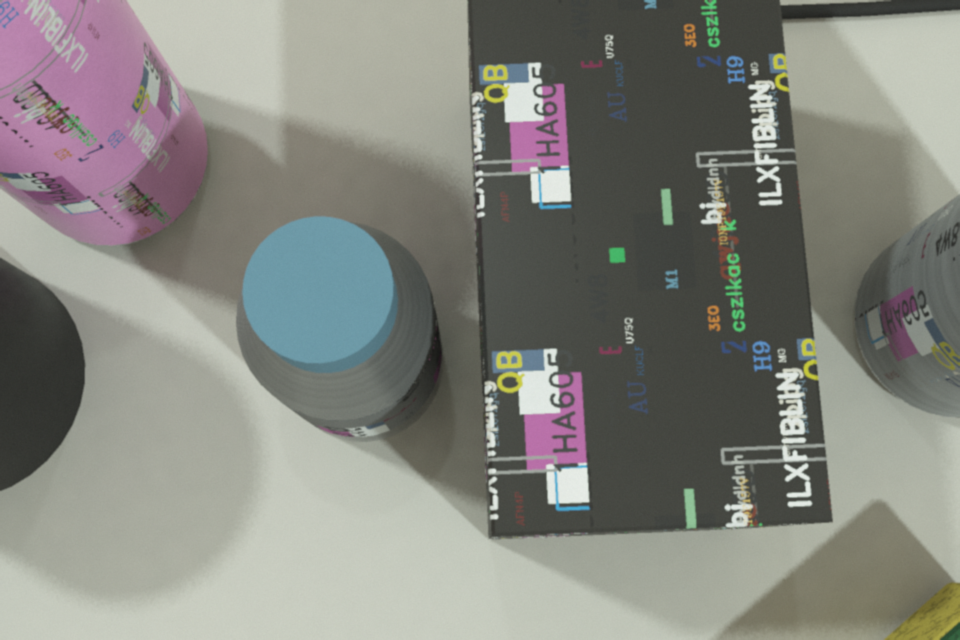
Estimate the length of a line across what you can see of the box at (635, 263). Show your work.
True size ≈ 6.9 cm
Endpoints: (477, 270), (805, 256)
Apparent size = √((805 − 477)² + (270 − 256)²) = 328 px
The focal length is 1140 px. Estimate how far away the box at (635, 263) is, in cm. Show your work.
Depth = focal length × true size / apparent size = 1140 × 6.9 / 328 = 24.0 cm
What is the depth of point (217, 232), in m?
0.32
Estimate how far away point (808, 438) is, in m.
0.23
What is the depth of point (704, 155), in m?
0.24
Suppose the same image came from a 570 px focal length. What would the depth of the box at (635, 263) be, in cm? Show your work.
Depth = focal length × true size / apparent size = 570 × 6.9 / 328 = 12.0 cm
